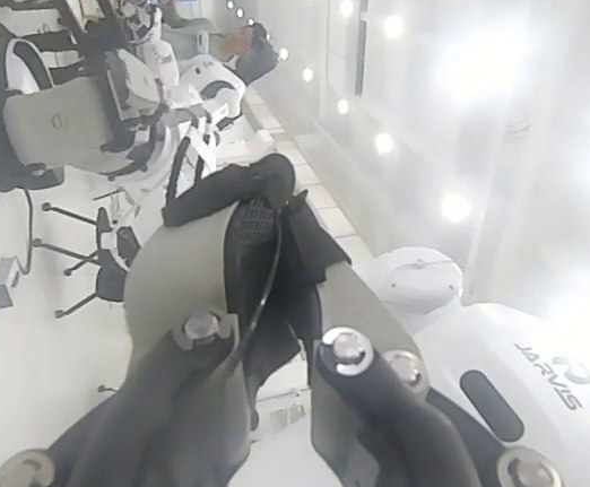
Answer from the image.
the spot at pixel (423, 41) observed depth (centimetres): 496
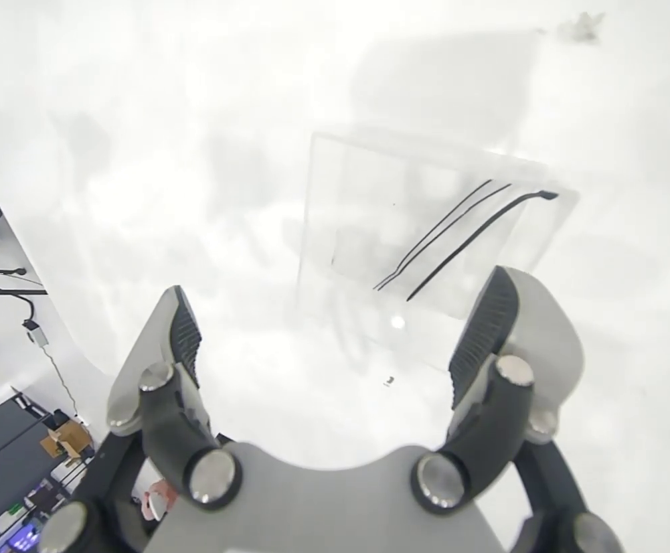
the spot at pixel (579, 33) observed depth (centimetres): 10
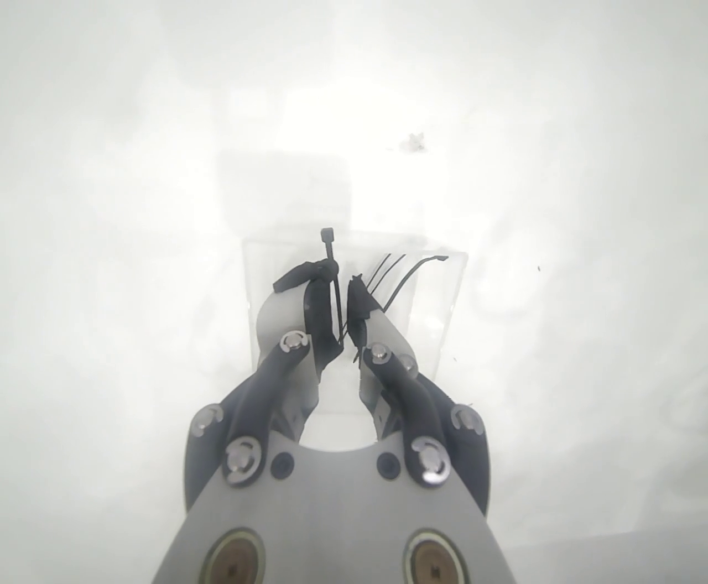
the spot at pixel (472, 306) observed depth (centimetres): 16
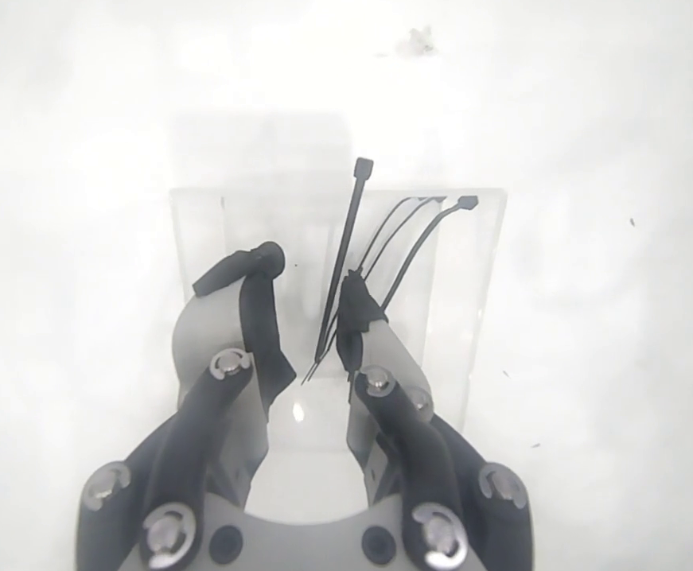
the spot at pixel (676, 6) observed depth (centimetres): 13
